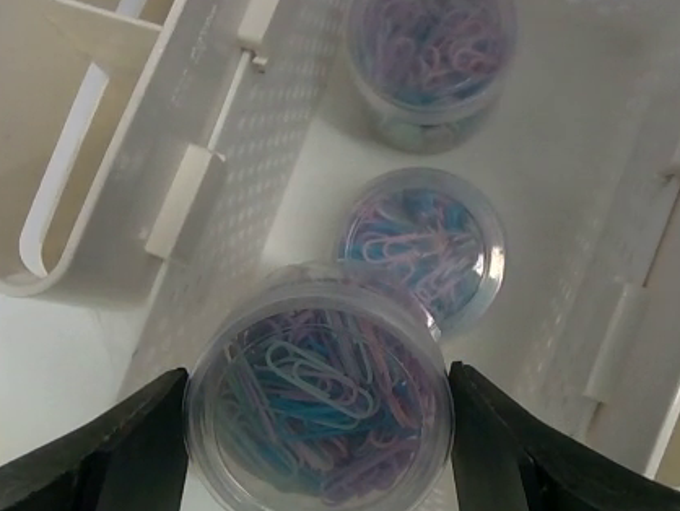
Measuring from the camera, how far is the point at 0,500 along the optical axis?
0.235 feet

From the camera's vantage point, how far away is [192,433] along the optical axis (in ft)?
0.442

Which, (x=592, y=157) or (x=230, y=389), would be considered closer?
(x=230, y=389)

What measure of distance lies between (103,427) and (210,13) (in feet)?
0.309

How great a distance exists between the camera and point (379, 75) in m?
0.224

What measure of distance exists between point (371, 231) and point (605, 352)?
88 mm

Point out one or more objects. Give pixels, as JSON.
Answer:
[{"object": "organizer", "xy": [64, 210]}]

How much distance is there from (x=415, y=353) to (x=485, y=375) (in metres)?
0.127

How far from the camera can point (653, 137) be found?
18.6 cm

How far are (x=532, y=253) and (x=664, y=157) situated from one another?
95 mm

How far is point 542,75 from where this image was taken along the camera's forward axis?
0.860 feet

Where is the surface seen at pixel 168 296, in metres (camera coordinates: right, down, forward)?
(-0.046, 0.011, 0.174)

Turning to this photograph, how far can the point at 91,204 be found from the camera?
0.130 metres

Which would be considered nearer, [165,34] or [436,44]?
[165,34]

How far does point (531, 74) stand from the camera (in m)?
0.263

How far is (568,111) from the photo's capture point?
26.0cm

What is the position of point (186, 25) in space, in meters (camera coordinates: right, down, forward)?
(-0.033, -0.049, 0.140)
